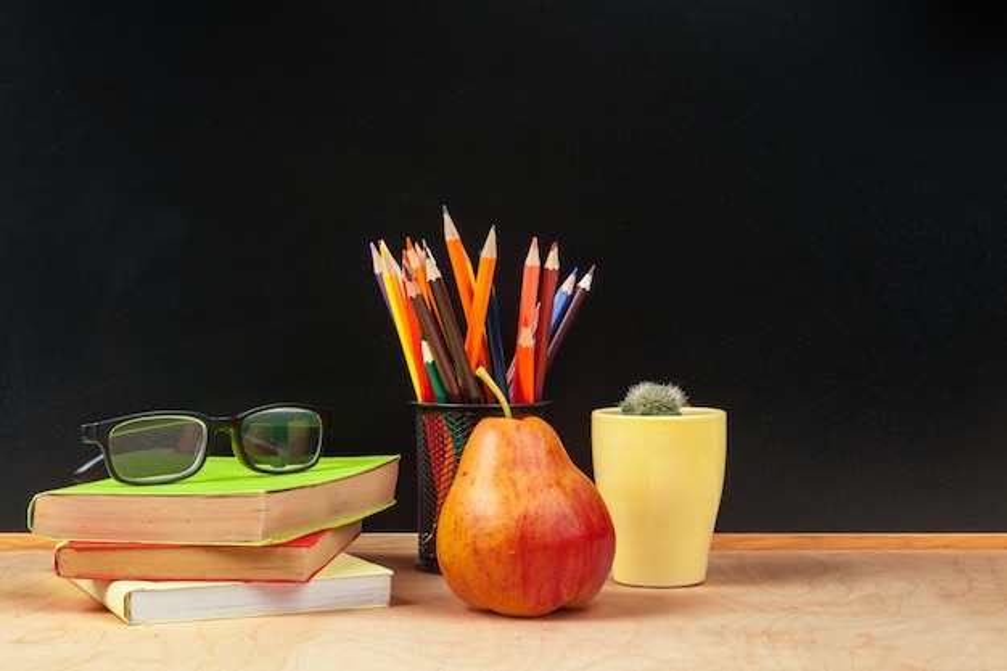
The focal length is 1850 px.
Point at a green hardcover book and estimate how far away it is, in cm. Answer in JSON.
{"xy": [221, 504], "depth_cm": 101.3}
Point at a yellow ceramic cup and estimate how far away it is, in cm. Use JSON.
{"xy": [660, 491], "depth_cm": 107.8}
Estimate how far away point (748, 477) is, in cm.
122.1
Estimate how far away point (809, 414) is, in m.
1.216
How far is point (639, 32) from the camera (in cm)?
122.0
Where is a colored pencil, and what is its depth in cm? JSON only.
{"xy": [546, 314], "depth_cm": 111.9}
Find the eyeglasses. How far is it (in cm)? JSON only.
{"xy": [193, 433], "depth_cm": 109.1}
